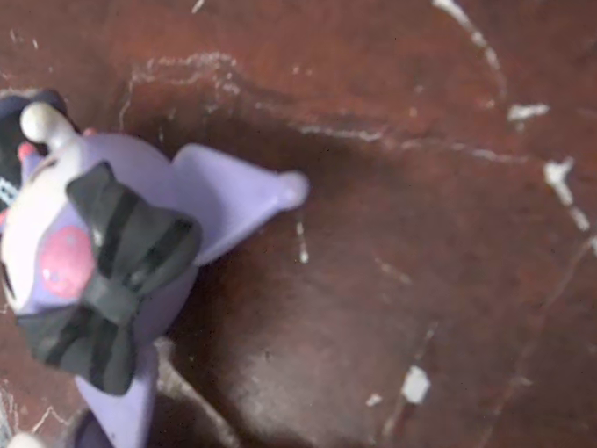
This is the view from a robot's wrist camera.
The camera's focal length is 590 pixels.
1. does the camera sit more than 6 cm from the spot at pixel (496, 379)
Yes.
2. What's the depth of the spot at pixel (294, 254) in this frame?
Around 10.8 cm.
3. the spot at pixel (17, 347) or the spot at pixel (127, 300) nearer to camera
The spot at pixel (127, 300).
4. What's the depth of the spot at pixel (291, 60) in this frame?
Around 11.2 cm.
